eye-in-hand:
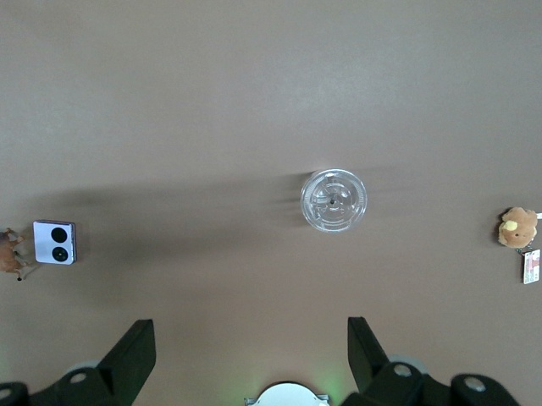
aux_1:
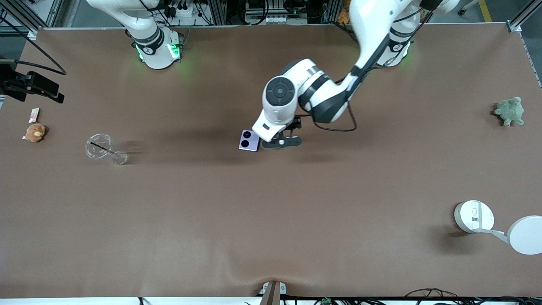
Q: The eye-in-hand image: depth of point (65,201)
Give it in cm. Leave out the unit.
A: 63.7
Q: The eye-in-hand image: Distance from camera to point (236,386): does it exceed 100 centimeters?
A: no
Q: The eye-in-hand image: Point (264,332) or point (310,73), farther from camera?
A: point (264,332)
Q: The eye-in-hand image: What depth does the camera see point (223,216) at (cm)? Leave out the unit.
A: 63.8
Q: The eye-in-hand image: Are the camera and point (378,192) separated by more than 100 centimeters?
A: no
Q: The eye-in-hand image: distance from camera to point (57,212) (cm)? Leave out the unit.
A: 64.2
